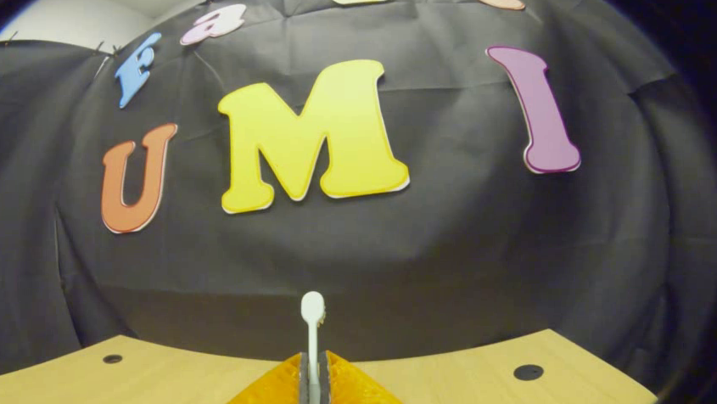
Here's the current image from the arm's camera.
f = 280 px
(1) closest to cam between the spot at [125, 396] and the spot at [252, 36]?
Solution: the spot at [125, 396]
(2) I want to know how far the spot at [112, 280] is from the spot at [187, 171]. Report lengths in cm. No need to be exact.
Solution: 40 cm
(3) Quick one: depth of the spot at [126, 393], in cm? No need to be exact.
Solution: 22 cm
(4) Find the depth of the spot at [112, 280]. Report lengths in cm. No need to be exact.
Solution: 46 cm
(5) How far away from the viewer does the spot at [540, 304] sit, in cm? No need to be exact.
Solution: 42 cm
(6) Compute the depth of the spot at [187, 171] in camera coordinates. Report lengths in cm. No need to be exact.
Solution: 50 cm
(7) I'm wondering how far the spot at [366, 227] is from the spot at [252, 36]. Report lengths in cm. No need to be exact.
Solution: 63 cm
